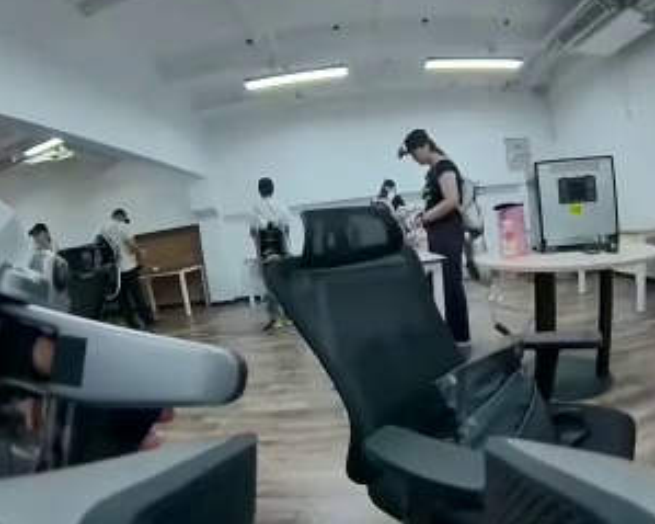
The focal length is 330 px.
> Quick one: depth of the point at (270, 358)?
9.1 ft.
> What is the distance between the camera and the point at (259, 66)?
13.2 ft.
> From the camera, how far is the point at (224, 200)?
17.6 ft.
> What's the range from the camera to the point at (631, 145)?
9.5 ft.
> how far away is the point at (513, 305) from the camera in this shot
10.2 ft.
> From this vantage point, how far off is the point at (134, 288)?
14.3 ft.
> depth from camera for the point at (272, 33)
12.0 ft.
